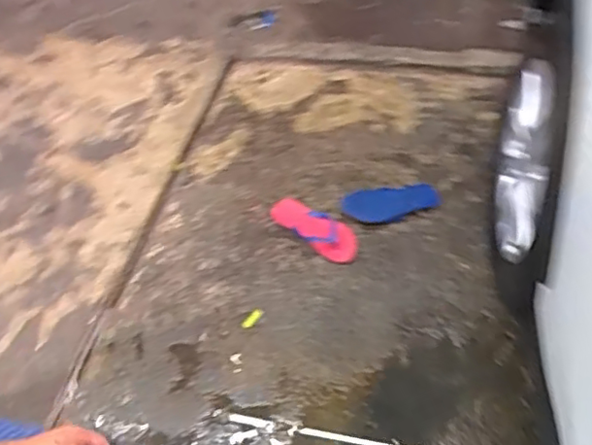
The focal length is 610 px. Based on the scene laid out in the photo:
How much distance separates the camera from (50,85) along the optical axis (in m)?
2.658

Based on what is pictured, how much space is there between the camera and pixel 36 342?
5.453 ft

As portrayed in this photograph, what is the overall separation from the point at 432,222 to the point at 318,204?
36.6 cm

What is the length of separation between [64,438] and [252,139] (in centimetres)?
167.4

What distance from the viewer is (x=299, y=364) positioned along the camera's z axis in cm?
153.5

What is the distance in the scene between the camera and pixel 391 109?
2318 millimetres

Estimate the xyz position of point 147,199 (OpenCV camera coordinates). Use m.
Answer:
(-0.497, -0.076, 2.020)

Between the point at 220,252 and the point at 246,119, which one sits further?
the point at 246,119

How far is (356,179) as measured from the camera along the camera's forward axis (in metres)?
2.038

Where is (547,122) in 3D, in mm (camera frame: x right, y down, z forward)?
(560, -221, 1348)

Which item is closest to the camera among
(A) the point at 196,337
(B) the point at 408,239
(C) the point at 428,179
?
(A) the point at 196,337

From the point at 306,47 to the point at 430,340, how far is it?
1308 mm

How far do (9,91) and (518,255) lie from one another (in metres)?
2.175

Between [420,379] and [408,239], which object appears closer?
[420,379]

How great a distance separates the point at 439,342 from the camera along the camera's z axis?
1.605 metres

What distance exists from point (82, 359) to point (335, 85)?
4.710ft

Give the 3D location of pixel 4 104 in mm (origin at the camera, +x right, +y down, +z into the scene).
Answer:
(-1274, -515, 2647)

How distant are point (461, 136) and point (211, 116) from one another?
3.168 feet

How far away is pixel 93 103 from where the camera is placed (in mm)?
2410

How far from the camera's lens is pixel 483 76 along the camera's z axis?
91.67 inches

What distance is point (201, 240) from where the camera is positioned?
6.147ft

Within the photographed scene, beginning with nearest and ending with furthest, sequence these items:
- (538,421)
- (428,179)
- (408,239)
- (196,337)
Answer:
(538,421) < (196,337) < (408,239) < (428,179)

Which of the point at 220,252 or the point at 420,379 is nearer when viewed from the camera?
the point at 420,379
